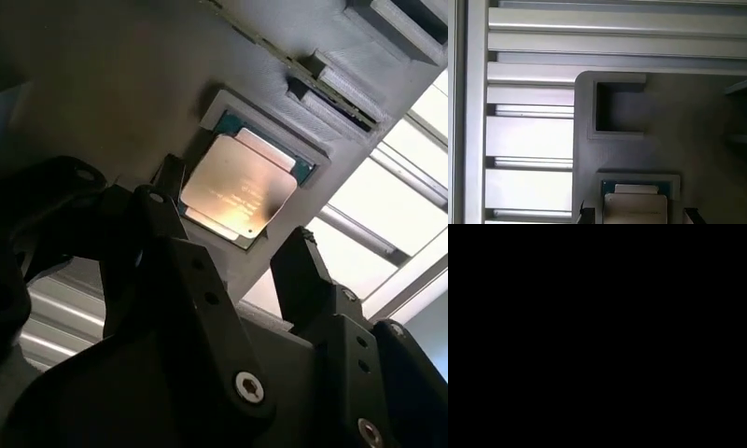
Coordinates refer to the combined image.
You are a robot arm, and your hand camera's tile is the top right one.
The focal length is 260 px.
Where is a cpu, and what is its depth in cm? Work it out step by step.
Position in the image: (635, 219)
Edges: (601, 219), (667, 220)
Span in the image = √((667 - 601)² + (220 - 219)²) = 66 px
Real span ≈ 4.4 cm
Distance = focal length × real span / span in the image = 260 × 4.4 / 66 = 17.3 cm
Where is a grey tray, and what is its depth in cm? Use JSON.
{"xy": [704, 148], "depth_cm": 18.5}
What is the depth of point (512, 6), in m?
0.191
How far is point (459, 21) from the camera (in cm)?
19.0
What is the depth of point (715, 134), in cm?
18.5
